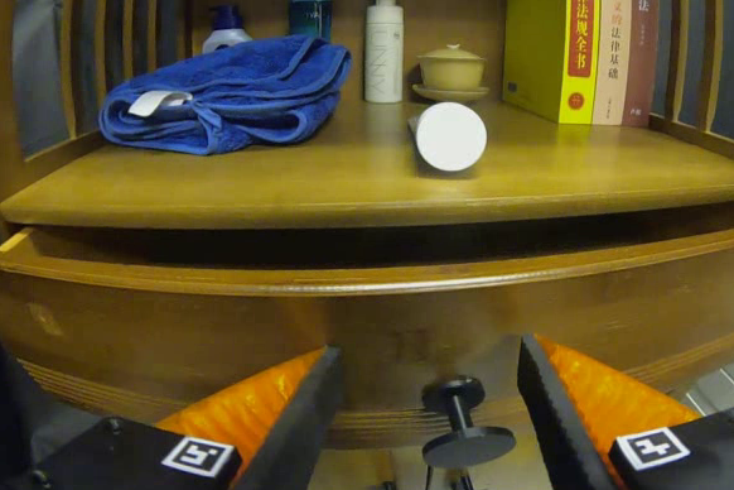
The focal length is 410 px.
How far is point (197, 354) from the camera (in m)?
0.123
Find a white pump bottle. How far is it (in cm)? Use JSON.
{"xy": [382, 39], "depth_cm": 44.8}
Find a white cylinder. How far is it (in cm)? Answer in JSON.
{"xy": [449, 135], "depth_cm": 21.9}
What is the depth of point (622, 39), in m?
0.363
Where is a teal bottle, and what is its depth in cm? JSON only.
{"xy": [310, 4], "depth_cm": 41.9}
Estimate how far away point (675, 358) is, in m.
0.164
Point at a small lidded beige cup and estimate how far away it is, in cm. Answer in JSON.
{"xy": [450, 68], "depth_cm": 44.7}
